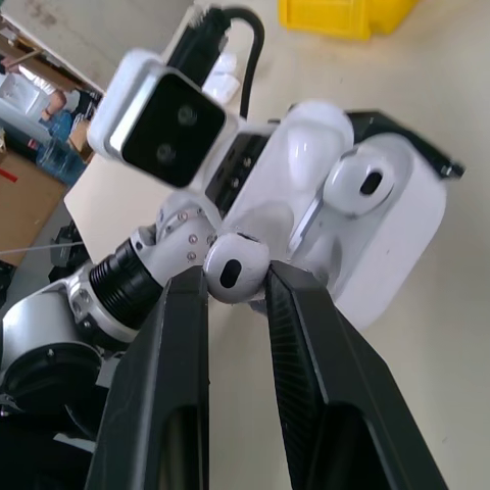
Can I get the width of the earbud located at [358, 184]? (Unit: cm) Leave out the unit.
1.9
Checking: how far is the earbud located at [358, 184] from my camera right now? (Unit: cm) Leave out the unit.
12.0
